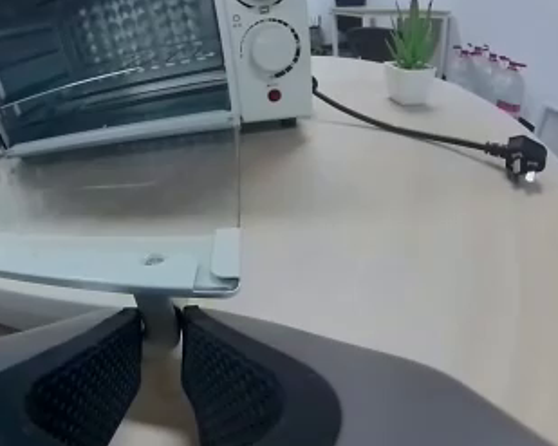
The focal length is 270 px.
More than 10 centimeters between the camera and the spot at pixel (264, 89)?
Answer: Yep
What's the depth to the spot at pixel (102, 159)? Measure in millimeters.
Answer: Approx. 263 millimeters
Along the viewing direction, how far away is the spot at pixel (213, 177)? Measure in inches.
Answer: Approx. 9.1 inches
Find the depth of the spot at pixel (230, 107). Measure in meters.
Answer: Approx. 0.262 meters
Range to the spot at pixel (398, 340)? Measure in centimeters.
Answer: Approx. 13.3 centimeters
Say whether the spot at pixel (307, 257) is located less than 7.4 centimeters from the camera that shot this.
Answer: Nope
